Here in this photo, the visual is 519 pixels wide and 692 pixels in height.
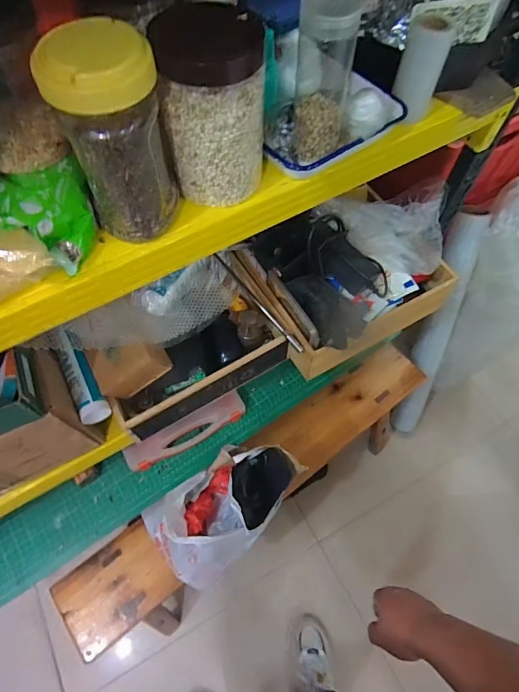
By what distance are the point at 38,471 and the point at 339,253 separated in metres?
0.647

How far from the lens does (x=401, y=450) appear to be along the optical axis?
4.671 feet

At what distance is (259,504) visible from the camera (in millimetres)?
942

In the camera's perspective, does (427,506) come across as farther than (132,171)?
Yes

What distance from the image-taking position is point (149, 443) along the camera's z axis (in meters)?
0.824

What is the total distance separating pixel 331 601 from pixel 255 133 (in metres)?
1.355

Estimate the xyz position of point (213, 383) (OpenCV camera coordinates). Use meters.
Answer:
(-0.081, 0.067, 0.728)

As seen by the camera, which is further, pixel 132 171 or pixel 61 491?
pixel 61 491

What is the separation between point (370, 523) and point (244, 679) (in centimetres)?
60.6

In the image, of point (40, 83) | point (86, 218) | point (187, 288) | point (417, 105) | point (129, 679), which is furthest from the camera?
point (129, 679)

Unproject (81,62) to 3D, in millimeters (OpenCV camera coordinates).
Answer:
(-127, -202, 291)

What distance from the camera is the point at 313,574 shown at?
4.284ft

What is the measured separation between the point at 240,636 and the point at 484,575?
2.573 feet

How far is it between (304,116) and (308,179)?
6.3 centimetres

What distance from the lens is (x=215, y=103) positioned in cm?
36.1

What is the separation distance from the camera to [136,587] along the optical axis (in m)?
0.913

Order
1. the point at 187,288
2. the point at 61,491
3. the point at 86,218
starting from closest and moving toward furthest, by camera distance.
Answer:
1. the point at 86,218
2. the point at 187,288
3. the point at 61,491

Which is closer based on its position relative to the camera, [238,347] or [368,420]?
[238,347]

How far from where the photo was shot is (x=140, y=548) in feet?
3.089

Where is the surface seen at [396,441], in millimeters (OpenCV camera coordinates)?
(478, 336, 1430)

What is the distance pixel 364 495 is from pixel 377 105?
123.8 centimetres

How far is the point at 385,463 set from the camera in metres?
1.414

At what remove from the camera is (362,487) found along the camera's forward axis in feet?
4.576
